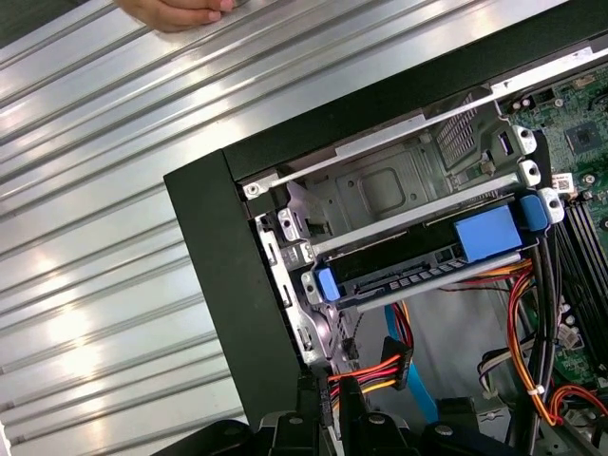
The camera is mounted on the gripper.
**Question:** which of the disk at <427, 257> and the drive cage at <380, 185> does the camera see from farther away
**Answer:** The drive cage.

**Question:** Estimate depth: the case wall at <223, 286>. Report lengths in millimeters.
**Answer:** Roughly 189 millimeters.

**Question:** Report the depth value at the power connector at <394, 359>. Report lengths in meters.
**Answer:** Roughly 0.189 meters.

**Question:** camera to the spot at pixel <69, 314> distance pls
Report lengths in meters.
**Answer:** Roughly 0.401 meters.

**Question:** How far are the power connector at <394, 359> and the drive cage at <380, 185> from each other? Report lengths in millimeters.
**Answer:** Roughly 189 millimeters.

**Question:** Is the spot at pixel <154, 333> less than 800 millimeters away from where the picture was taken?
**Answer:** Yes.

